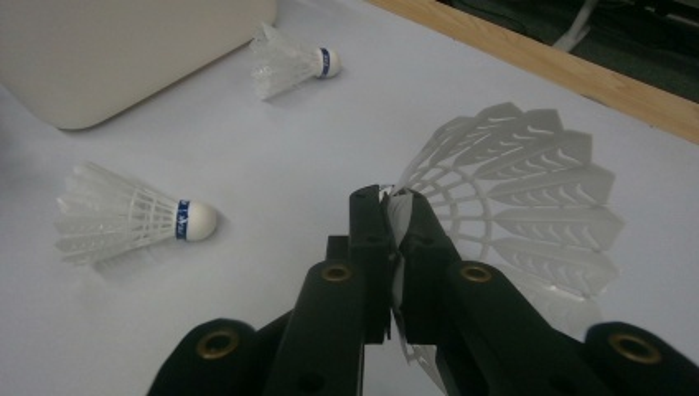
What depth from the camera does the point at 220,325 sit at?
0.061 metres

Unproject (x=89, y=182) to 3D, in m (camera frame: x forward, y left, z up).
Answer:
(0.202, 0.147, 0.009)

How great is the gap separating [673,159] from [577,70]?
0.479ft

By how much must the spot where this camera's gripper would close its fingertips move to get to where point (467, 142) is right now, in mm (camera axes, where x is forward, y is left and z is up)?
(30, -38, 28)

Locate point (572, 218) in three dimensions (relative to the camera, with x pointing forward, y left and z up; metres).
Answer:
(0.142, -0.089, -0.009)

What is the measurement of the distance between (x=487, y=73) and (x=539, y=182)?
246 mm

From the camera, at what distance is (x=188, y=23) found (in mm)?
298

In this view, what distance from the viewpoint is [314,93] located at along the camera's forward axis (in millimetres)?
331

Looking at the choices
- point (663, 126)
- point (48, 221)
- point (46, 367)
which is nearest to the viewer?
point (46, 367)

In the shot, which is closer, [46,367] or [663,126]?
[46,367]

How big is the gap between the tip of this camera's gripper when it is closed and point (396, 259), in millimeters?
30

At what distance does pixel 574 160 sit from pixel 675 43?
1.894 metres

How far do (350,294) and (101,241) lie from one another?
7.71 inches

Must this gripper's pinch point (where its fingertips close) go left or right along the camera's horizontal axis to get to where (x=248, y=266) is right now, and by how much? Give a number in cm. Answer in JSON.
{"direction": "left", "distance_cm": 7.4}

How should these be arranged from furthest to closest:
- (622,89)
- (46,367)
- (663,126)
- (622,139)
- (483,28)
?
(483,28) → (622,89) → (663,126) → (622,139) → (46,367)

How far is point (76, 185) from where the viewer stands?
19.8 cm

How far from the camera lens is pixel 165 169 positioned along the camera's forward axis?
0.905ft

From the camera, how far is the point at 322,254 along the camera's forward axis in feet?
0.785

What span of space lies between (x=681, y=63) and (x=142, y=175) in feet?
6.255

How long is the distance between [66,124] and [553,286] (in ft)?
1.140

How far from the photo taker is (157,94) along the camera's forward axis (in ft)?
1.060

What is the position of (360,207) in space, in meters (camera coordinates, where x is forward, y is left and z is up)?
(0.104, -0.003, -0.003)

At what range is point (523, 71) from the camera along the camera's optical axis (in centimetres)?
35.7

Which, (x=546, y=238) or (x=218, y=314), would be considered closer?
(x=546, y=238)

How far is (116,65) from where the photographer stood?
27.3 centimetres

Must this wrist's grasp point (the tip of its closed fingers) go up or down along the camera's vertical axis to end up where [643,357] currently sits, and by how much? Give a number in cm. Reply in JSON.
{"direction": "down", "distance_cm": 1.8}

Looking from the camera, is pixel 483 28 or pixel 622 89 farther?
pixel 483 28
